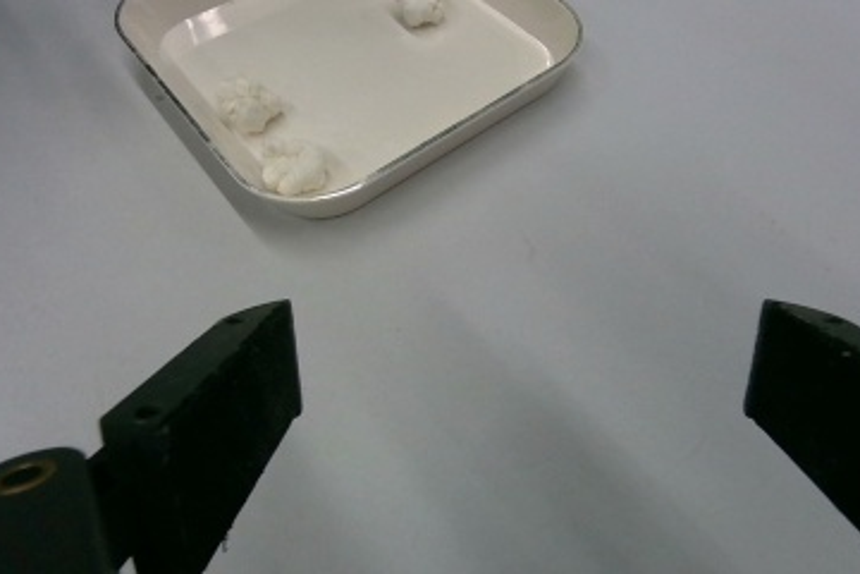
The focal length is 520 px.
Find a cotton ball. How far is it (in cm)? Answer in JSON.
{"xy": [249, 104], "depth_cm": 18.8}
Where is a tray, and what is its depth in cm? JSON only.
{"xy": [392, 89], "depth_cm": 21.1}
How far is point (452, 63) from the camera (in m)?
0.220
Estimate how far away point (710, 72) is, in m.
0.225
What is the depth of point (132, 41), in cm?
20.3
